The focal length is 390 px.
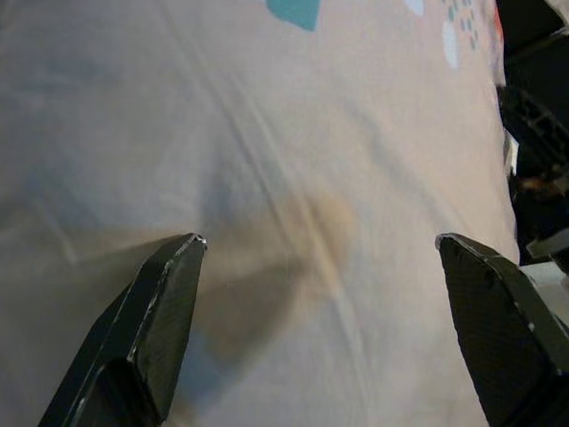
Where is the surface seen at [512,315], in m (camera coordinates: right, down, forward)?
(0.043, 0.019, 0.074)

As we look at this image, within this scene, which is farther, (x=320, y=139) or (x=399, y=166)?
(x=399, y=166)

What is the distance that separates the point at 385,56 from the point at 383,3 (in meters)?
0.028

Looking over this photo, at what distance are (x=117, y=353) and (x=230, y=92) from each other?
0.075 meters

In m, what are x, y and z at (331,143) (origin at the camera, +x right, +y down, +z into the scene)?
(0.016, -0.024, 0.136)

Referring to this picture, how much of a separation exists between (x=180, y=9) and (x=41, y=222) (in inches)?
2.57

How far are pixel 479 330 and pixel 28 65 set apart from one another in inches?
4.75

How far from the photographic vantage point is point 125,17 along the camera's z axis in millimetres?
98

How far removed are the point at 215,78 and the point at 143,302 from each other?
6.5 centimetres

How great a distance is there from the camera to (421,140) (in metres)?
0.175

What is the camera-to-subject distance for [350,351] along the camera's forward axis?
0.138m

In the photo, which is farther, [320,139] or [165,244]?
[320,139]

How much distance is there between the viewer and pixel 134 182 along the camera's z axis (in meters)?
0.099

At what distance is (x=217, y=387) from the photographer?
0.109m

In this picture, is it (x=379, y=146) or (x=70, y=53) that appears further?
(x=379, y=146)

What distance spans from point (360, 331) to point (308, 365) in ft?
0.078

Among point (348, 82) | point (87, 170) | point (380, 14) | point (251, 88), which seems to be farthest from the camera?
point (380, 14)

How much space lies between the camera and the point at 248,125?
11.6cm

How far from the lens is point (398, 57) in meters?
0.168

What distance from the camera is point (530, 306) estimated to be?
0.072 m

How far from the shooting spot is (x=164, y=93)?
0.102m

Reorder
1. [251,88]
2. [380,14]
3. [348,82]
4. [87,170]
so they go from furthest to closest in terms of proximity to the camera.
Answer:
1. [380,14]
2. [348,82]
3. [251,88]
4. [87,170]

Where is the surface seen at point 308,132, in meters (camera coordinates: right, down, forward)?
(0.008, -0.027, 0.129)
